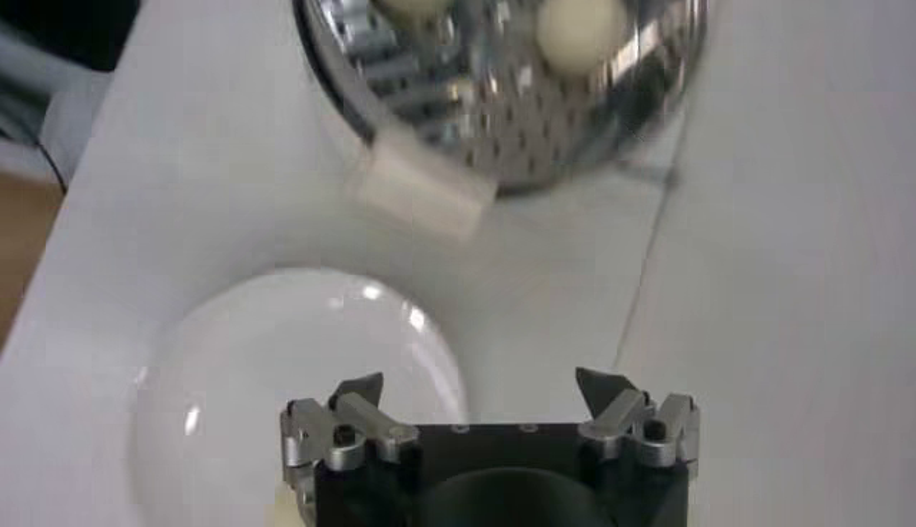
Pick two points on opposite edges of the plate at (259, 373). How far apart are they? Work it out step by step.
True size ≈ 29.1 cm
Opposite edges: (137, 466), (424, 313)
Size in pixels = √((424 − 137)² + (466 − 313)²) = 325 px
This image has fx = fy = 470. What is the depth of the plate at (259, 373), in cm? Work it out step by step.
Depth = focal length × true size / size in pixels = 470 × 29.1 / 325 = 42.1 cm
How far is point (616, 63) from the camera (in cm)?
38.0
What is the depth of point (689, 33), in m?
0.343
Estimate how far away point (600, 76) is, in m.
0.386
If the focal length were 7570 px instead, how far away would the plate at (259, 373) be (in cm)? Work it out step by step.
Depth = focal length × true size / size in pixels = 7570 × 29.1 / 325 = 677.8 cm
